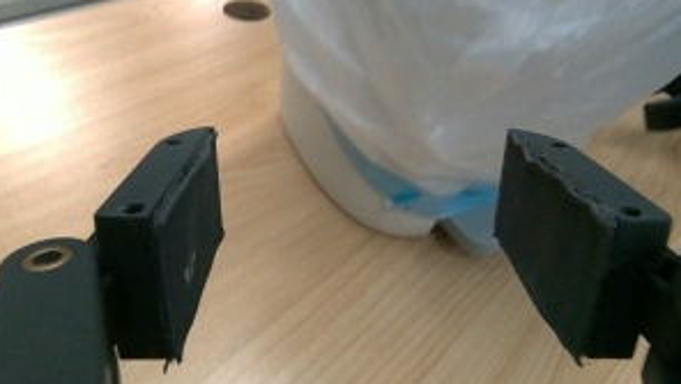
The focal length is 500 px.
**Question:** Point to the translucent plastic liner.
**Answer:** 532,24

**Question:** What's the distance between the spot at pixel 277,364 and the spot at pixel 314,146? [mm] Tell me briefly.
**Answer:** Looks like 139 millimeters.

